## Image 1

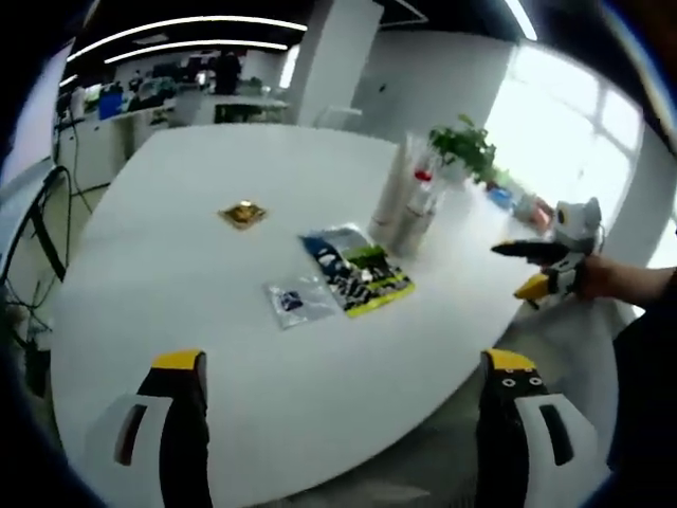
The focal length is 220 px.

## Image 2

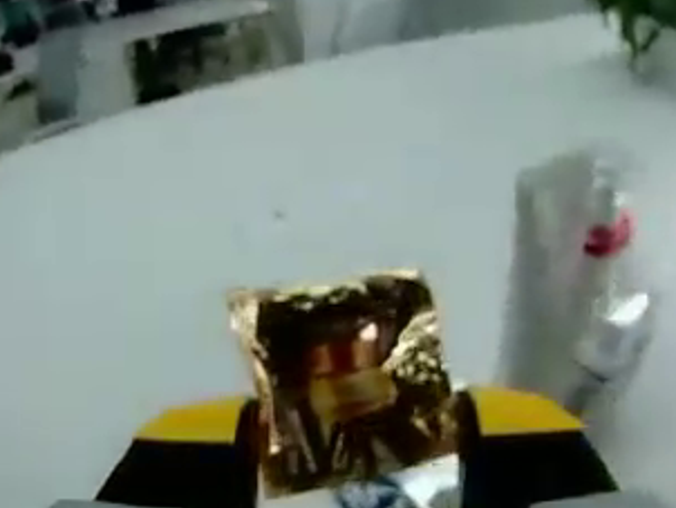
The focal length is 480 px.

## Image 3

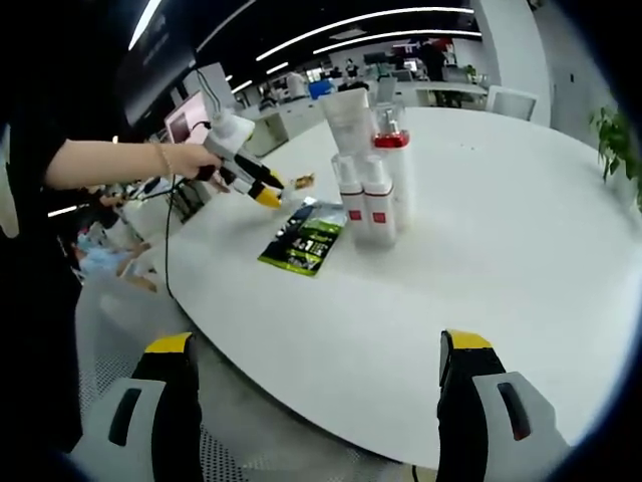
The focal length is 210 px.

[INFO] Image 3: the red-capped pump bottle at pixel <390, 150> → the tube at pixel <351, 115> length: 2.4 inches
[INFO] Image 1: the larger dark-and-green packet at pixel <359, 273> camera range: 12.0 inches
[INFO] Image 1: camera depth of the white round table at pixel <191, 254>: 9.8 inches
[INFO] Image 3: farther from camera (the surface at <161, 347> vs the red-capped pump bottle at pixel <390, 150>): The red-capped pump bottle at pixel <390, 150>
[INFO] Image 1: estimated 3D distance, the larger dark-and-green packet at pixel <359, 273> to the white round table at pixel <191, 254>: 9.1 inches
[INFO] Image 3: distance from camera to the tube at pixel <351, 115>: 8.3 inches
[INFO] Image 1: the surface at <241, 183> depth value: 16.4 inches
